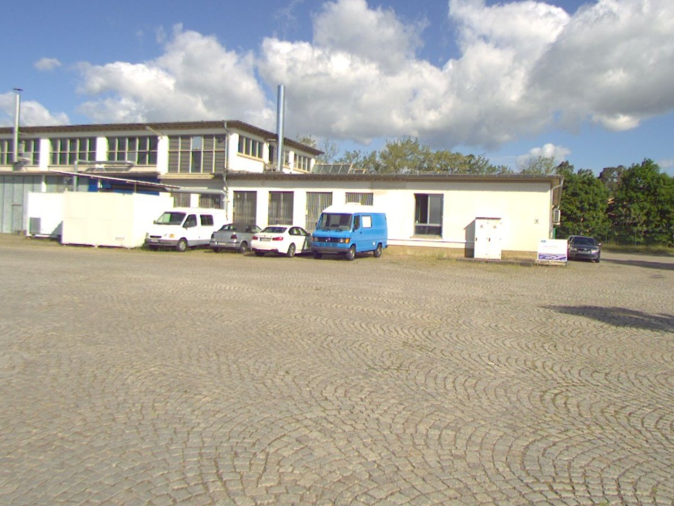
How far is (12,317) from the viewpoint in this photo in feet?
27.0

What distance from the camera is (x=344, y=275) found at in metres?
16.6

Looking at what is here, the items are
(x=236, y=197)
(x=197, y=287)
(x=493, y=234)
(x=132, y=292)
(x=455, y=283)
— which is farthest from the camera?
(x=236, y=197)

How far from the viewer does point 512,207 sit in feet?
91.8

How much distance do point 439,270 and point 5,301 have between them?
47.5 feet

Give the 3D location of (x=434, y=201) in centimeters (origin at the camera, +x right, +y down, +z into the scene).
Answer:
(517, -261, 2953)

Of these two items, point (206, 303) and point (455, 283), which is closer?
point (206, 303)

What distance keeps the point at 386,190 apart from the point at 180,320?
75.4 feet

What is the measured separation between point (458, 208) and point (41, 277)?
20.6 m

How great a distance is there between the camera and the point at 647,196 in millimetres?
69766

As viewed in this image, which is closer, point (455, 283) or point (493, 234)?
point (455, 283)

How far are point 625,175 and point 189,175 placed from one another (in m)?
60.7

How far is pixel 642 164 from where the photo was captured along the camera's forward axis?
70362 millimetres

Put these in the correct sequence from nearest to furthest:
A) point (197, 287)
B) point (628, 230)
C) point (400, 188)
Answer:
1. point (197, 287)
2. point (400, 188)
3. point (628, 230)

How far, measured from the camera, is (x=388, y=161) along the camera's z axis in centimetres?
7667

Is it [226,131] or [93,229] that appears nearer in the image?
[93,229]

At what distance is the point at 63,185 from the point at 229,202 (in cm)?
1115

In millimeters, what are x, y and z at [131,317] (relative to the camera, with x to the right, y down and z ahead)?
(-3051, 909, 8536)

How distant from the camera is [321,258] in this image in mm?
24536

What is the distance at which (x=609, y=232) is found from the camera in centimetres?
7168

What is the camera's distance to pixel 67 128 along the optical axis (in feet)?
126

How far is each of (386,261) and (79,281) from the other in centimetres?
1366

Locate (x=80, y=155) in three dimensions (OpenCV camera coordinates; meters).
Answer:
(-17.39, -6.40, 38.58)
